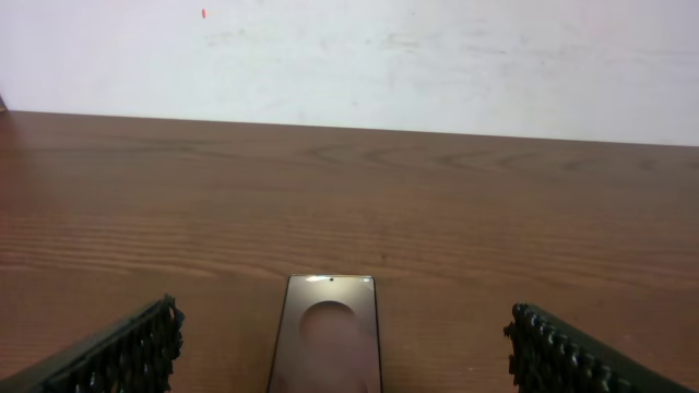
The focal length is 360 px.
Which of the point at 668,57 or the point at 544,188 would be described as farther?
the point at 668,57

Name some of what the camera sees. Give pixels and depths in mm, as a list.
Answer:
- phone [327, 338]: 272 mm

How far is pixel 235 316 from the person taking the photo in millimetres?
284

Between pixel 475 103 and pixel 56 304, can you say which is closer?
pixel 56 304

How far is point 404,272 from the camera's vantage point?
13.22 inches

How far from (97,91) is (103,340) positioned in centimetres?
64.9

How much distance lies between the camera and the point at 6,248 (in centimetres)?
32.9

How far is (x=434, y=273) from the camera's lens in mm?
337

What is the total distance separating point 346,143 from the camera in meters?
0.56

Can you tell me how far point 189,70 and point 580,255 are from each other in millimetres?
591

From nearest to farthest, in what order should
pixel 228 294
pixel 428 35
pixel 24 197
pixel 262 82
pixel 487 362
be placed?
pixel 487 362 → pixel 228 294 → pixel 24 197 → pixel 428 35 → pixel 262 82

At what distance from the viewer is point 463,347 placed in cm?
27.3

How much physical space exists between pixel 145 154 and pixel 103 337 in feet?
1.60

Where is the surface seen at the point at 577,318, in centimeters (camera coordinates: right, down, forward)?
(19.4, 10.4, 30.3)

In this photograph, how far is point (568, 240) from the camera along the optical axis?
39.1cm

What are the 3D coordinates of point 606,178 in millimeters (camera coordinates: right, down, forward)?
(373, -27, 515)

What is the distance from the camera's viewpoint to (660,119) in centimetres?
60.6

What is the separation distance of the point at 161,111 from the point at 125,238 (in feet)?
1.04
